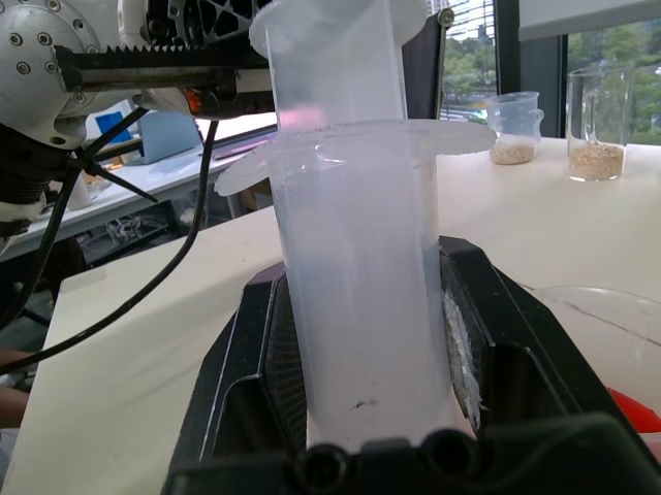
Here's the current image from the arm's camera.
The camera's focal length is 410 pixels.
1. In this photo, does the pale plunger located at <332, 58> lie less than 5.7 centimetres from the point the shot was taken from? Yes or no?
no
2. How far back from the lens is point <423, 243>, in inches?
3.1 inches
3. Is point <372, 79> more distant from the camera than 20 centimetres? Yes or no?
no
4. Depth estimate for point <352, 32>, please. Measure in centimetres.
7.9 centimetres
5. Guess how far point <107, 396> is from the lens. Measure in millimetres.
272 millimetres
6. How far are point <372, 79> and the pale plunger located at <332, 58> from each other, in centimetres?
0.9 centimetres
